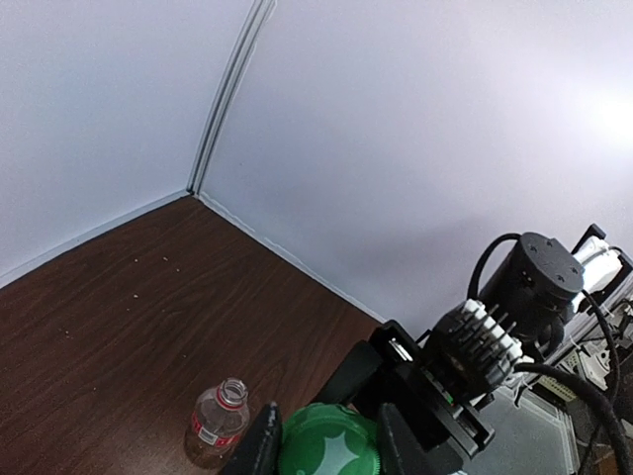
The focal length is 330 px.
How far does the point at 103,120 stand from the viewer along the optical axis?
44.5 centimetres

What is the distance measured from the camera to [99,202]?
0.537m

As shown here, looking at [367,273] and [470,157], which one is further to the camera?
[367,273]

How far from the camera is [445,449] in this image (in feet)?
0.476

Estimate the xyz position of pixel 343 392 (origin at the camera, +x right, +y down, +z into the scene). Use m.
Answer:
(0.010, 0.079, 0.170)

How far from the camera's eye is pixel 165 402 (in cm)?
38.6

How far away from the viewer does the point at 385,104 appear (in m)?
0.614

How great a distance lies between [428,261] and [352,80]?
1.368ft

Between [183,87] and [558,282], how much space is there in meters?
0.687

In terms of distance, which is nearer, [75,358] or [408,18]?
[75,358]

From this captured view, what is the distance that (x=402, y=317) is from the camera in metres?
0.787

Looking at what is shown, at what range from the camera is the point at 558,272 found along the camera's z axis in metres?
0.175

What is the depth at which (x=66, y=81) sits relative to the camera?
335 millimetres

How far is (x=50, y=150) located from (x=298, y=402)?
1.816 feet

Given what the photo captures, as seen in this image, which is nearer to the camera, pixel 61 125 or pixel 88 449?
pixel 88 449

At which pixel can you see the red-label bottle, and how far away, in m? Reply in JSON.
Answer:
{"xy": [218, 421], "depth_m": 0.298}

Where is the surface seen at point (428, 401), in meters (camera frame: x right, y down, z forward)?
(0.056, 0.084, 0.163)

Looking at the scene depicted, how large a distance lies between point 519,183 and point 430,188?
185 millimetres
